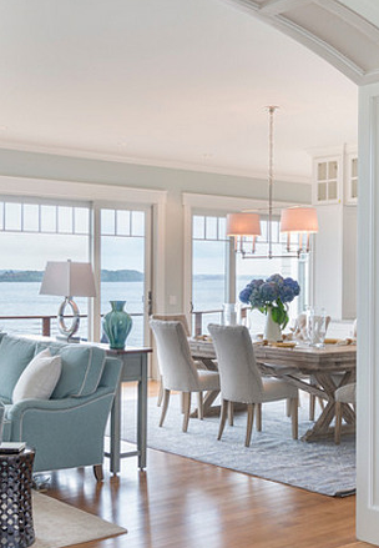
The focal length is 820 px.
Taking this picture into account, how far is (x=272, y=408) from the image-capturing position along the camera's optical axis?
8101 mm

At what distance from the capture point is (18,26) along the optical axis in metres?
5.29

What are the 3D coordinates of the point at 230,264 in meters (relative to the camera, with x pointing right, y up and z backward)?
(0.57, 0.14, -11.56)

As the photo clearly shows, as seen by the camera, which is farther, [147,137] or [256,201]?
[256,201]

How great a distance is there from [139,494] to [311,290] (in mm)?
5940

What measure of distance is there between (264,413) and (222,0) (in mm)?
4963

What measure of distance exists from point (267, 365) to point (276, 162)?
5.14 meters

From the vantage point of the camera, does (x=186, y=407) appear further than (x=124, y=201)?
No

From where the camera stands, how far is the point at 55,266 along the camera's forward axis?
6535 mm

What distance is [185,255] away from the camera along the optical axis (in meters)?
10.9

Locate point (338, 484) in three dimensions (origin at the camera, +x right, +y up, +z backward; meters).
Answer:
(0.91, -1.29, -5.01)

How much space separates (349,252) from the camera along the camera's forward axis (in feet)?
31.8

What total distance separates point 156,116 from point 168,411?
284cm

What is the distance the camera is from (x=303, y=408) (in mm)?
8175

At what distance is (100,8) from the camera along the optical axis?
4927mm

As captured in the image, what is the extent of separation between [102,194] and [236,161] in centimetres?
191

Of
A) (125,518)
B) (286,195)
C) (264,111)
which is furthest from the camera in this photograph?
(286,195)

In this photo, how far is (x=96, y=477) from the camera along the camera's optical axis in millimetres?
5173

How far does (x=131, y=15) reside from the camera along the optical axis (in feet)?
16.6

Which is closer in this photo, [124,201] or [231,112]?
[231,112]

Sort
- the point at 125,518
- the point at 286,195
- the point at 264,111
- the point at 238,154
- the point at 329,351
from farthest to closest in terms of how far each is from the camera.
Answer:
the point at 286,195
the point at 238,154
the point at 264,111
the point at 329,351
the point at 125,518

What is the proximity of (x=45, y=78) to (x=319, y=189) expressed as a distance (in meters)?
4.51

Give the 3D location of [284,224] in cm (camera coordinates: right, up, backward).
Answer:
(94, 49, -806)
